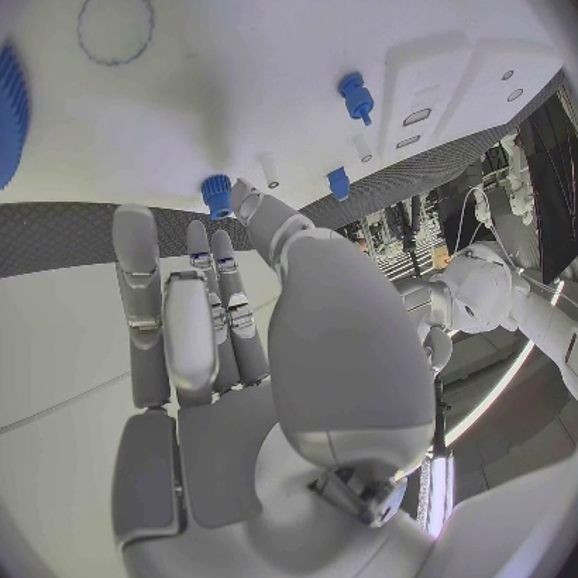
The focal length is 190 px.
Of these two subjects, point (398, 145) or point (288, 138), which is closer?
point (288, 138)

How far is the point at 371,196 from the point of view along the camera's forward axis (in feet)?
1.174

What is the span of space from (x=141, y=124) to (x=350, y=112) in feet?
0.330

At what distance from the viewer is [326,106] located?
8.9cm

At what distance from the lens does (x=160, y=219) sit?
0.144 meters

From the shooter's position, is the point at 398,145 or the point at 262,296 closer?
the point at 398,145

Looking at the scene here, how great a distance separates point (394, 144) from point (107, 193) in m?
0.223

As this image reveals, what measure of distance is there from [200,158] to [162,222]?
88 millimetres

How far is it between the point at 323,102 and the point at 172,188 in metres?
0.106

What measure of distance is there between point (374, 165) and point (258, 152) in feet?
0.498

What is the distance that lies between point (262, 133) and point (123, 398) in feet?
3.353

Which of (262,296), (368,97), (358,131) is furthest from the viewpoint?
(262,296)

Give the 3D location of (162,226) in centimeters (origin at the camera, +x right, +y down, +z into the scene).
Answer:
(-12.4, -4.8, 15.8)

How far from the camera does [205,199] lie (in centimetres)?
11.9

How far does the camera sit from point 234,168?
0.118 meters

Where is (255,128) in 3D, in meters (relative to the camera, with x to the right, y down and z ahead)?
(-0.018, -0.071, 0.090)

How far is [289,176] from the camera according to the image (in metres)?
0.162

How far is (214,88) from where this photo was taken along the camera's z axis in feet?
0.186

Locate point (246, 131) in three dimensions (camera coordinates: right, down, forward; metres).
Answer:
(-0.023, -0.069, 0.089)

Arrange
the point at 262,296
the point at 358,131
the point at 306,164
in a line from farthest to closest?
the point at 262,296, the point at 306,164, the point at 358,131

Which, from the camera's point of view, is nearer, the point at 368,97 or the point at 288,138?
the point at 368,97

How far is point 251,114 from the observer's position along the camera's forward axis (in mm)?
79

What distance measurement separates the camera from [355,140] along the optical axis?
131 mm
